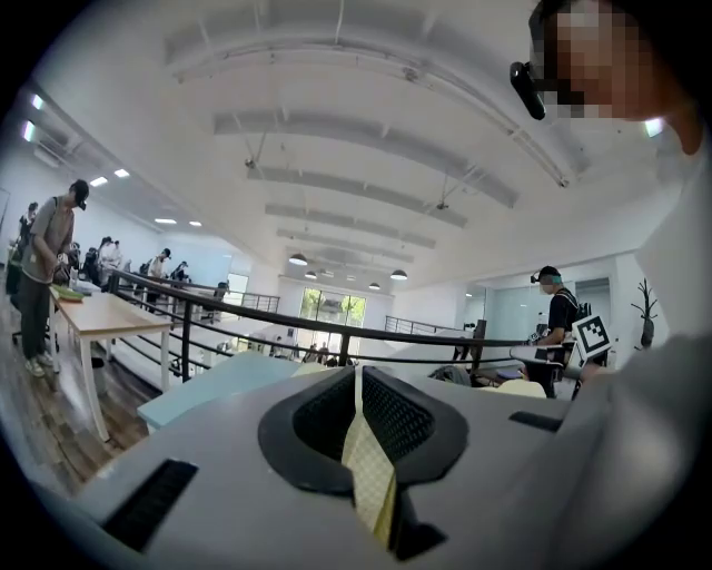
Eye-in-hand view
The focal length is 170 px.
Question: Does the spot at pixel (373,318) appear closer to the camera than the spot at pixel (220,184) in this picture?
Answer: No.

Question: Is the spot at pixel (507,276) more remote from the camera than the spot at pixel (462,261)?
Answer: No.

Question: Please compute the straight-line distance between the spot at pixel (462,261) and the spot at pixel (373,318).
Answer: It comes to 3.98 metres.

